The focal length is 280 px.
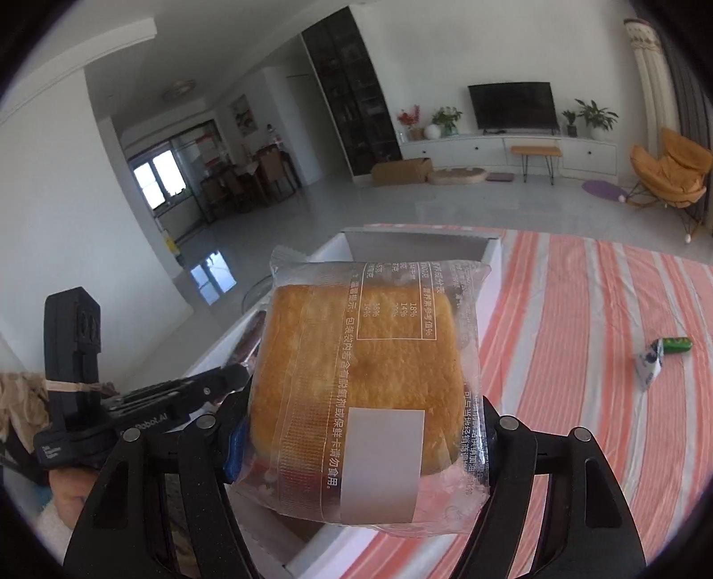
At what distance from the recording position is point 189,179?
13.699 feet

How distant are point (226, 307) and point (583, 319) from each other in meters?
2.086

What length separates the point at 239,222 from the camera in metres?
3.901

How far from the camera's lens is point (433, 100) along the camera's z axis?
2.332m

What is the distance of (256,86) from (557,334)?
192.51 inches

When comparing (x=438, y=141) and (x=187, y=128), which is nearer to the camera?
(x=438, y=141)

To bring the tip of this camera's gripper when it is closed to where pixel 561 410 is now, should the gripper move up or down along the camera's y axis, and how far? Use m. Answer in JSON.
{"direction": "down", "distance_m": 0.098}

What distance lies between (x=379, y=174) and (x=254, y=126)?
2.780 metres

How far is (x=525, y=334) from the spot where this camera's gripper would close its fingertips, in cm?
31.7

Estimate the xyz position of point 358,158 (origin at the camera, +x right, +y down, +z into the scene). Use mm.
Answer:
(62, -1773, 3265)

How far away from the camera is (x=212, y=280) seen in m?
2.422

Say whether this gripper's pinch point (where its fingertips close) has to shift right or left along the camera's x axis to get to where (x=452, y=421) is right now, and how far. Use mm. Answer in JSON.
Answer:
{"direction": "right", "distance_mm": 28}

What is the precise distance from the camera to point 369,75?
2397 millimetres

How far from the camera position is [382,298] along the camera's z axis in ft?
0.319

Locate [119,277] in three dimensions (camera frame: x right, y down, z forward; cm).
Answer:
(-163.0, -12.0, 139.7)

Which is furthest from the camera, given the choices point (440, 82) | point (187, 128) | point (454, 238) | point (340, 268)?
point (187, 128)

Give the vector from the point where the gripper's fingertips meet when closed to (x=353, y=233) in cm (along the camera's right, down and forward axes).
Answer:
(-0.1, -15.9, 40.7)

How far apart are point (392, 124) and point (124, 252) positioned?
114.78 inches

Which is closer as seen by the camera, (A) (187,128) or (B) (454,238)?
(B) (454,238)

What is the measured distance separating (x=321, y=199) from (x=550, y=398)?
3.397 m

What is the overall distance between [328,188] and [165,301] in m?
2.700

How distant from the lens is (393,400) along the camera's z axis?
0.077 m

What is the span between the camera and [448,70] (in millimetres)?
1993

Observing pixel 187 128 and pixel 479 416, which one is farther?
pixel 187 128

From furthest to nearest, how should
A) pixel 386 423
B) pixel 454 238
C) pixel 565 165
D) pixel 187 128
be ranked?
pixel 187 128 → pixel 565 165 → pixel 454 238 → pixel 386 423

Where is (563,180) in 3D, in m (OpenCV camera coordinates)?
(1.986, -1.085, 1.859)

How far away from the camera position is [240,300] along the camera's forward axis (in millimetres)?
1949
